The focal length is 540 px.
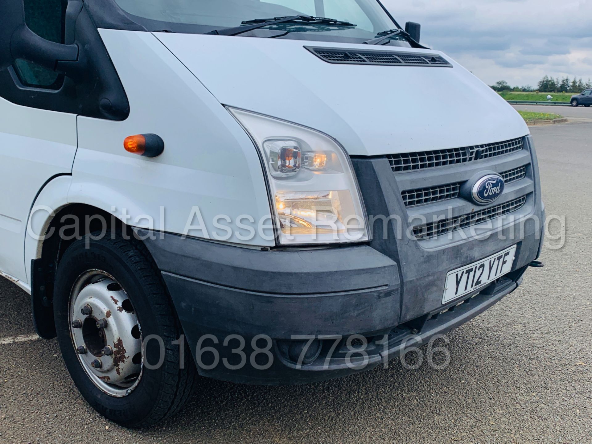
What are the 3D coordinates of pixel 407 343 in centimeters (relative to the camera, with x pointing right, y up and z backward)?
(43, -46, -208)

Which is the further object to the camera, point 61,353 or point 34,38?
point 61,353

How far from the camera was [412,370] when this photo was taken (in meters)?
2.82

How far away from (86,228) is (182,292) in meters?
0.67

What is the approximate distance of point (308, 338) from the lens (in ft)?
6.03

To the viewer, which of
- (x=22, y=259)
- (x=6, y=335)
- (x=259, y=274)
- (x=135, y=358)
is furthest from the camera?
(x=6, y=335)

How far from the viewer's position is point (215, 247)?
187cm

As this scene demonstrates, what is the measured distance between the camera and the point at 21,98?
2.49 m

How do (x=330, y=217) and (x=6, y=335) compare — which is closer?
(x=330, y=217)

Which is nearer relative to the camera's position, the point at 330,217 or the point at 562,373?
the point at 330,217

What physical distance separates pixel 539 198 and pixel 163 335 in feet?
6.34

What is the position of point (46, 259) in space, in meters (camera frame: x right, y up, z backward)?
(-1.17, -0.18, -2.55)

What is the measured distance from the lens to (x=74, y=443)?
2.23 m

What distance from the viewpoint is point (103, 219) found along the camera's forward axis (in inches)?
87.1

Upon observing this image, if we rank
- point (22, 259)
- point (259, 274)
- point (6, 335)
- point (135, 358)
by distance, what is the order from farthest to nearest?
point (6, 335) → point (22, 259) → point (135, 358) → point (259, 274)

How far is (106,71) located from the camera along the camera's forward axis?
2.08 meters

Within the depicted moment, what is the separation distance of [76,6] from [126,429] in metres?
1.78

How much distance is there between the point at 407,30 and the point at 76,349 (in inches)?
105

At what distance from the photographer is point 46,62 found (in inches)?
81.9

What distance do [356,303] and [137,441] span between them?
115 cm

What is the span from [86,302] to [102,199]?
0.49m

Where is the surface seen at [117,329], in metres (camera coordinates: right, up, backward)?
(-0.72, -0.44, -2.21)

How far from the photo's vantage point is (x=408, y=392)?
2.62 m
